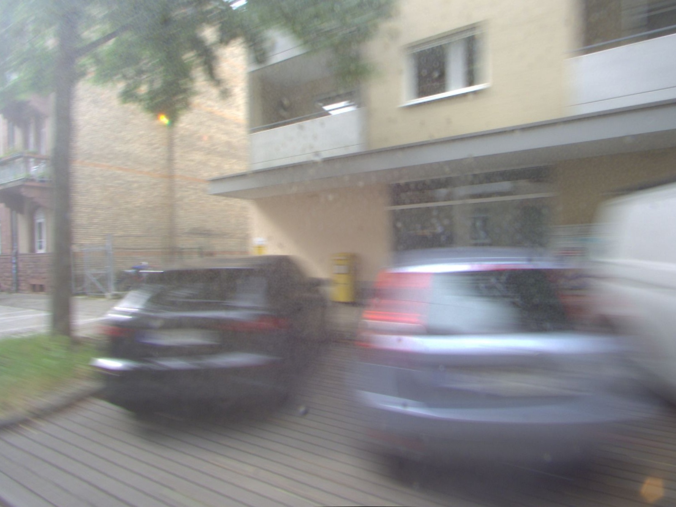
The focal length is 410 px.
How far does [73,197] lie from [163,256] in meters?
13.7

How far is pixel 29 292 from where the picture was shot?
18655 millimetres

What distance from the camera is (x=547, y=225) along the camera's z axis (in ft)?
26.8

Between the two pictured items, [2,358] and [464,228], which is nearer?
[2,358]

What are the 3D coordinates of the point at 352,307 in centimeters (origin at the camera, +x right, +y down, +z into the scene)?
(38, 130, 1029)

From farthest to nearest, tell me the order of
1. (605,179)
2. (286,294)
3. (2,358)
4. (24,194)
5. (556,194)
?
(24,194) > (556,194) > (605,179) > (2,358) > (286,294)

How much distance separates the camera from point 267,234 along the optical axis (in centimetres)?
1252

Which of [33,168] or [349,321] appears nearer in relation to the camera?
[349,321]

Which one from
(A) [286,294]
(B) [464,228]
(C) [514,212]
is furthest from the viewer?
(B) [464,228]

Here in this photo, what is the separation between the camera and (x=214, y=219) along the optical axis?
22008 millimetres

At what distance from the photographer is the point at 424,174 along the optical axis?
914cm

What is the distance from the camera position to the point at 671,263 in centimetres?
317

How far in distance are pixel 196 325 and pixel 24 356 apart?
14.0ft

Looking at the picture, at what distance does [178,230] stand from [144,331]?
1789 centimetres

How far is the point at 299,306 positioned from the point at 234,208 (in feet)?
64.7

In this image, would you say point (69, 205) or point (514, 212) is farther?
point (514, 212)

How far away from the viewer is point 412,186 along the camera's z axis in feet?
34.5

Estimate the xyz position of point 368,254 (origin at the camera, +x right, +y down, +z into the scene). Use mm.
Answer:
(783, 25, 10533)

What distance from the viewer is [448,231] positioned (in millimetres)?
9391

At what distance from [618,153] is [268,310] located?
716 centimetres

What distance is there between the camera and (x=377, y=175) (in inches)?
361

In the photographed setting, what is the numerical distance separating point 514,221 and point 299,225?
5.80 metres

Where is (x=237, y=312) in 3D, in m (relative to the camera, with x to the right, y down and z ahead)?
(-0.83, 0.47, 3.49)
